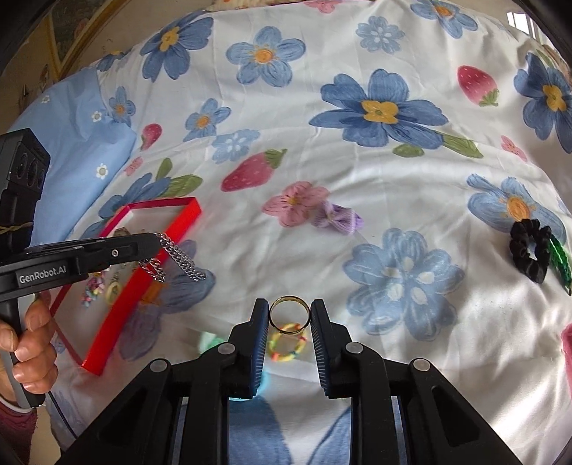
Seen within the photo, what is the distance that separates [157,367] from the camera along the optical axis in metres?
0.06

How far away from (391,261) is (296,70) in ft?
1.51

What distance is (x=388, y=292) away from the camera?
0.17 m

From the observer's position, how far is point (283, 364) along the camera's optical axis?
0.452 ft

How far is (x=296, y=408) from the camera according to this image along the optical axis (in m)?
0.11

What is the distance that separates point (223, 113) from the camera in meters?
0.50

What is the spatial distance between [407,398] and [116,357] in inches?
10.26

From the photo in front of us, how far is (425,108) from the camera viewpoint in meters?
0.36

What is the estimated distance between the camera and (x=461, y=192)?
21.4cm

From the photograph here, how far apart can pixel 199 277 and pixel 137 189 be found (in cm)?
40.0

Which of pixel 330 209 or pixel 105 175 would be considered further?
pixel 105 175

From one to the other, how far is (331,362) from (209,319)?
144mm

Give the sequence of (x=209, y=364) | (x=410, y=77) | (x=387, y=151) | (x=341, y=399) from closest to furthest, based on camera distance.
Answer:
(x=209, y=364) < (x=341, y=399) < (x=387, y=151) < (x=410, y=77)

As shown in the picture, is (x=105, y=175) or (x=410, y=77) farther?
(x=105, y=175)

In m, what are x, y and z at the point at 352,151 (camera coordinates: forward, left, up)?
(0.319, -0.100, 0.124)

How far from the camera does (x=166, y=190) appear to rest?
419 millimetres

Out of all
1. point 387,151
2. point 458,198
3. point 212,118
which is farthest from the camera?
point 212,118

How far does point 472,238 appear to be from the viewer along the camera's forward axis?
0.557ft

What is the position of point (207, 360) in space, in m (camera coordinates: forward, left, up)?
(0.066, 0.027, -0.043)

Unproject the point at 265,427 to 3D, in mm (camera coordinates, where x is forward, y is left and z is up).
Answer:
(100, 13, -119)

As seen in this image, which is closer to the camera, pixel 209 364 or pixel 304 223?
pixel 209 364

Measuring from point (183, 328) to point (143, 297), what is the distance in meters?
0.09

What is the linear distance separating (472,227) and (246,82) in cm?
53.2
